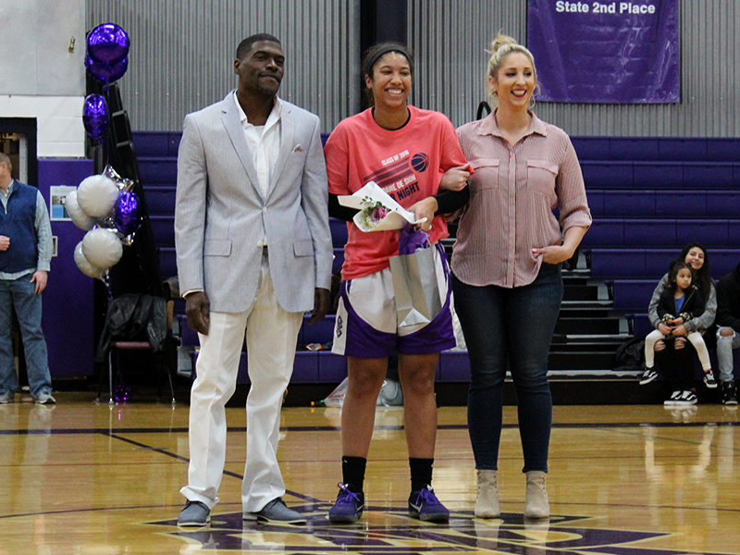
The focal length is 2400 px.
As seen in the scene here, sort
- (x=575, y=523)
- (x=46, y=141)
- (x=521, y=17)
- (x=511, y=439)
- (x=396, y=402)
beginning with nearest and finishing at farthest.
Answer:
(x=575, y=523) → (x=511, y=439) → (x=396, y=402) → (x=46, y=141) → (x=521, y=17)

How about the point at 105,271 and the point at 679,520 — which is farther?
the point at 105,271

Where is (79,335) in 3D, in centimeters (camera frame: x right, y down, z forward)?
(-216, 43, 1783)

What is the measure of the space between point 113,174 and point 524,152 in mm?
8894

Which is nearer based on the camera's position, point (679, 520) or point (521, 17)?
point (679, 520)

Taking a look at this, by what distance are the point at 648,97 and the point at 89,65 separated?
7.69 metres

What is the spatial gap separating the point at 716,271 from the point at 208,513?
1201cm

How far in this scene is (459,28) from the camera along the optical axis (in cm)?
2194

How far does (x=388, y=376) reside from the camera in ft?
48.8

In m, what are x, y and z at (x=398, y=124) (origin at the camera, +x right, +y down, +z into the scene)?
(0.08, -0.44, 6.96)

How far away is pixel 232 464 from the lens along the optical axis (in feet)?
31.0

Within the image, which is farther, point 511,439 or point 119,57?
point 119,57

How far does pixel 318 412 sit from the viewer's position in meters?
14.4

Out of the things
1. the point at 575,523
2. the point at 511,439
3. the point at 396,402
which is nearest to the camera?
the point at 575,523

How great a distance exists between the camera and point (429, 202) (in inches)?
267

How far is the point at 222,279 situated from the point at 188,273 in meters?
0.10

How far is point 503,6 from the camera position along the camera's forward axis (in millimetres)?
21996

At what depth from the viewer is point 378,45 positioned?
7.10 metres

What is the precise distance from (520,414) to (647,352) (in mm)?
8958

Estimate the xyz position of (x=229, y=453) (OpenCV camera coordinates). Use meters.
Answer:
(-0.60, 0.75, 10.24)

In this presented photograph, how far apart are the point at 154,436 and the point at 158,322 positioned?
4.18 m

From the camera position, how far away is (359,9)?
2136 cm

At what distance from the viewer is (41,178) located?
17773 millimetres
